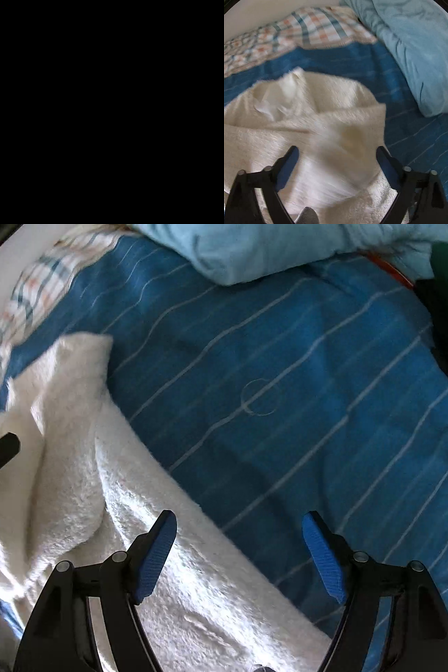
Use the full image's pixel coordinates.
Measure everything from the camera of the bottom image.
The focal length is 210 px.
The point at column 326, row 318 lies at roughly 13 centimetres from the camera.
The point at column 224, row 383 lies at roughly 14 centimetres from the camera.
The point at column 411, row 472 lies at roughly 11 centimetres from the camera.
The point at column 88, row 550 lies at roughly 13 centimetres from the camera.
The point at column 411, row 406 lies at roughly 11 centimetres from the camera.
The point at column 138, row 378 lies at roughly 15 centimetres from the camera.
